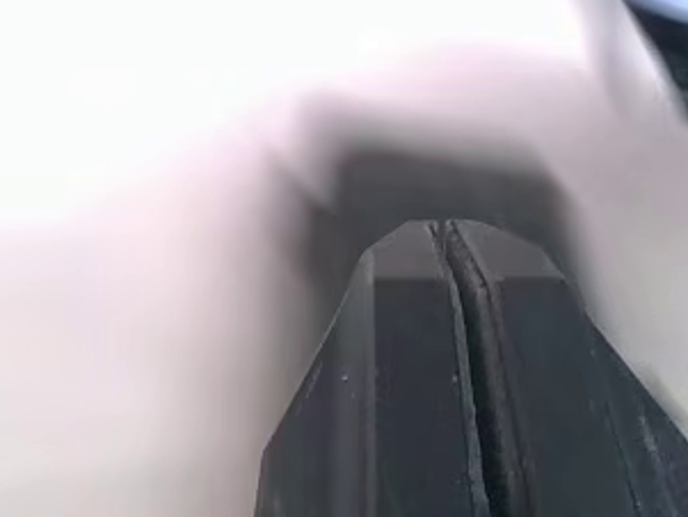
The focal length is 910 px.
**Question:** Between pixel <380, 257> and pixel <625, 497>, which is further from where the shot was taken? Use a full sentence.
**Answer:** Out of pixel <625, 497> and pixel <380, 257>, the one further from the camera is pixel <380, 257>.

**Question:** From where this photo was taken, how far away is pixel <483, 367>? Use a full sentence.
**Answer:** Looking through the camera, pixel <483, 367> is about 7.0 centimeters away.

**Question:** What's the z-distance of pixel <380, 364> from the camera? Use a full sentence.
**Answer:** The z-distance from the camera to pixel <380, 364> is 6.9 centimeters.

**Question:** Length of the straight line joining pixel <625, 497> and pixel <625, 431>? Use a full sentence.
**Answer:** The distance from pixel <625, 497> to pixel <625, 431> is 0.6 centimeters.

